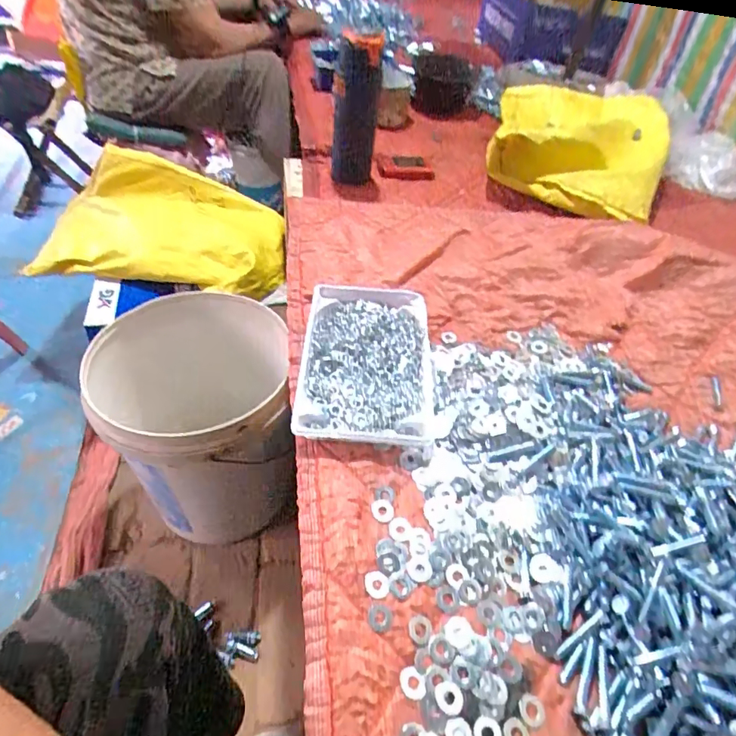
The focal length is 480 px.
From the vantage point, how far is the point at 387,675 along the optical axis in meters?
0.387

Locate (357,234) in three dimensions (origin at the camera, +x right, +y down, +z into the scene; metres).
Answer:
(-0.017, -0.205, 0.743)

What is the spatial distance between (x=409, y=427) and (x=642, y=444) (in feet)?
0.823

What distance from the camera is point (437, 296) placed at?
2.229 ft

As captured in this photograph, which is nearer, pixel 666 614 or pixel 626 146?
pixel 666 614

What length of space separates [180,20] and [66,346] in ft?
2.192

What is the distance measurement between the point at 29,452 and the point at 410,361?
827 mm

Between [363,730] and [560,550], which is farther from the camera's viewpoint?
[560,550]

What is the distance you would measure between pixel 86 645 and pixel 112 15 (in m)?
0.930

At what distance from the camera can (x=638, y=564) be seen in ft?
1.403

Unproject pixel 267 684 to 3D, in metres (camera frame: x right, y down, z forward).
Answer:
(-0.161, 0.505, 0.772)

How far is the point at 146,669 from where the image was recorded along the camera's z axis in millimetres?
345

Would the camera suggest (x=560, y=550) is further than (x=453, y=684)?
Yes

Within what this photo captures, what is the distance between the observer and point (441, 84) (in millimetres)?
910

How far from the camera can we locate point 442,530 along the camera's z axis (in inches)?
18.69

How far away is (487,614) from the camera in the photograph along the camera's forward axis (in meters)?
0.424

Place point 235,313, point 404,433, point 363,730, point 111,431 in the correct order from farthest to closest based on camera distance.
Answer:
point 235,313 → point 111,431 → point 404,433 → point 363,730

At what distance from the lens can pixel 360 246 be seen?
2.383ft

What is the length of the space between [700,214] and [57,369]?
1295 millimetres

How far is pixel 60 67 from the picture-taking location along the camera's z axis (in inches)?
41.59

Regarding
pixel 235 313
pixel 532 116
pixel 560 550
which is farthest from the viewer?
pixel 532 116

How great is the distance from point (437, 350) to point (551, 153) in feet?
1.397

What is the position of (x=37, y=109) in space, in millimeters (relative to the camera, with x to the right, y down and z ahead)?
(-731, -570, 1069)
